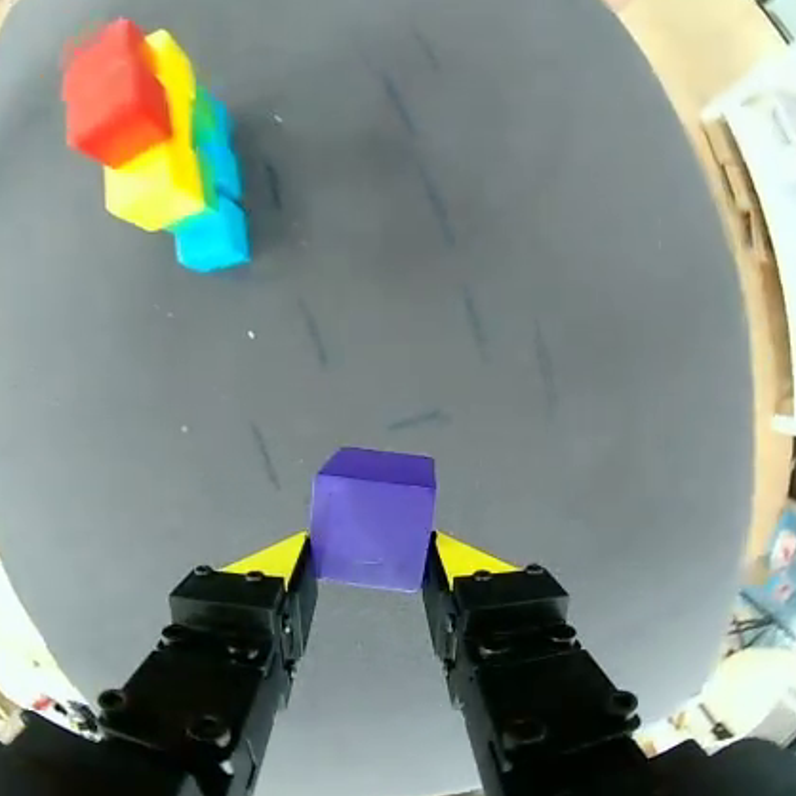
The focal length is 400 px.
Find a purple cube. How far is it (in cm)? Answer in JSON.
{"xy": [374, 513], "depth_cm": 9.2}
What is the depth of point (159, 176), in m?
0.117
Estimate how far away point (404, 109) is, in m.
0.196
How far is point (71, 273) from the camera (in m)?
0.209
